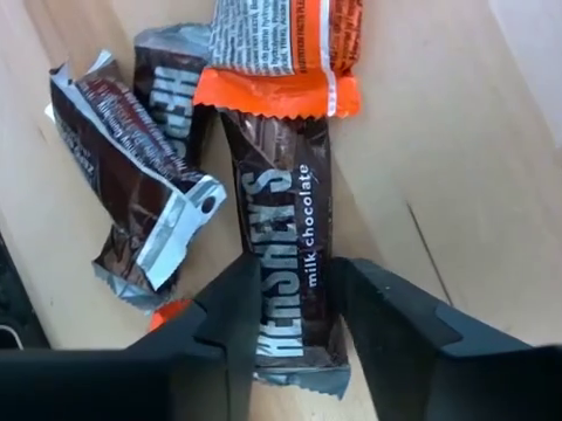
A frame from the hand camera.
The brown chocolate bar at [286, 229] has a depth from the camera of 3.7 in.
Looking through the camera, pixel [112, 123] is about 3.9 in away.
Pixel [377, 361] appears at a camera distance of 3.2 in.
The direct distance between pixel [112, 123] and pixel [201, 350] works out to 2.7 in.
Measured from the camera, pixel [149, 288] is 4.4 in away.
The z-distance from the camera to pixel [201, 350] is 2.3 in.
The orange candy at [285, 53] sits 3.2 in from the camera.
